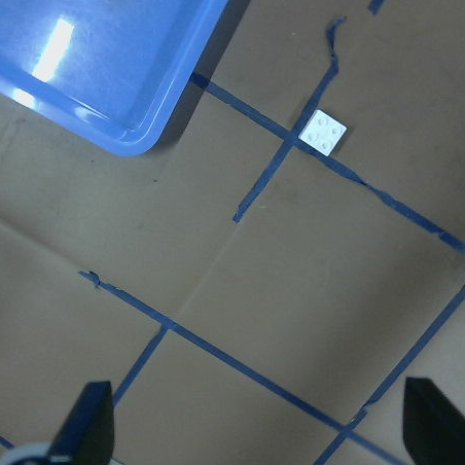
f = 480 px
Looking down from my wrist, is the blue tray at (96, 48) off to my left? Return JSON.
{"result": true}
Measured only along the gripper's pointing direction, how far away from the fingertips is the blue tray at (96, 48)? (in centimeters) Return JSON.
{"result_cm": 32.5}
